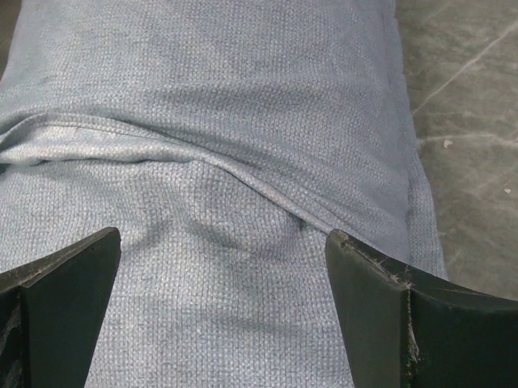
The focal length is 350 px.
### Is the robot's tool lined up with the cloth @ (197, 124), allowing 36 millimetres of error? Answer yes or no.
yes

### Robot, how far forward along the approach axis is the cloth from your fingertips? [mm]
75 millimetres

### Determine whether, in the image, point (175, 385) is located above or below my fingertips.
below

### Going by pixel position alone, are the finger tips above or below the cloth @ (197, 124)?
below

